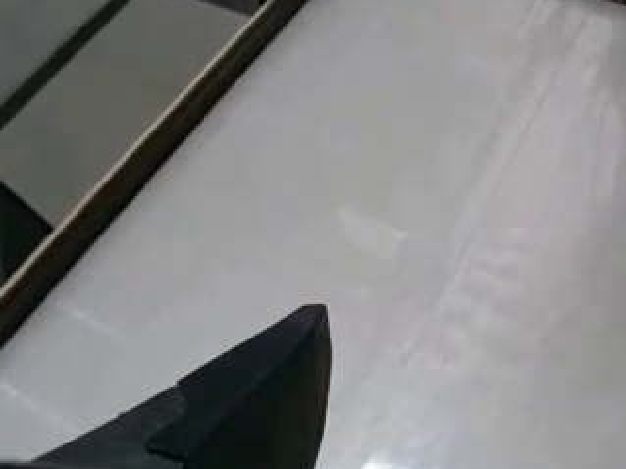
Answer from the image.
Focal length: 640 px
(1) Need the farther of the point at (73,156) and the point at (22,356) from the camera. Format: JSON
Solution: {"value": "point at (73,156)"}
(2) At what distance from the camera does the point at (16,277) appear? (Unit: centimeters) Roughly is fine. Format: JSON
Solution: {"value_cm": 61}
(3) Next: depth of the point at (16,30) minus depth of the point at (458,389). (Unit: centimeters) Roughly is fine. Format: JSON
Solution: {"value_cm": 192}
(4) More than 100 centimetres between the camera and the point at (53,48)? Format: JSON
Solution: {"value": true}
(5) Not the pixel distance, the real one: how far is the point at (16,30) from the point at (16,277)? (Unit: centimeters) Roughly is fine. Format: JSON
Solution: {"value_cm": 208}
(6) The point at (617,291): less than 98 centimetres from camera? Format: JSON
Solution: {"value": true}
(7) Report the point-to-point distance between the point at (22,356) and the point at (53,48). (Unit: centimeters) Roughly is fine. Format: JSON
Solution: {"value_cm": 195}
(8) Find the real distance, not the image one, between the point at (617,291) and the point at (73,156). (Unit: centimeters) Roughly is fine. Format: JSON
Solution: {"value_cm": 180}
